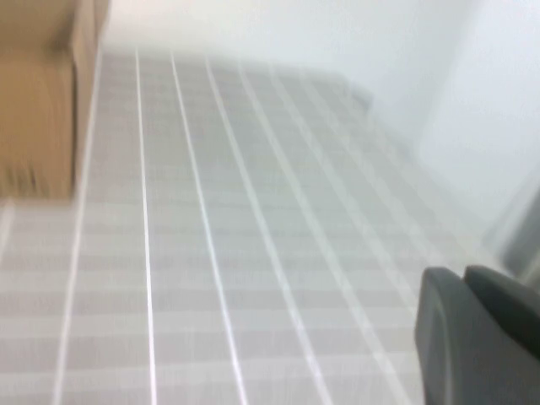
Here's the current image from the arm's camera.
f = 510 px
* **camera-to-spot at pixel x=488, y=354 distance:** 0.06 m
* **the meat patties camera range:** not found
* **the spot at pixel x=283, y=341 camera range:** 0.32 m
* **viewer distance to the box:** 0.33 m
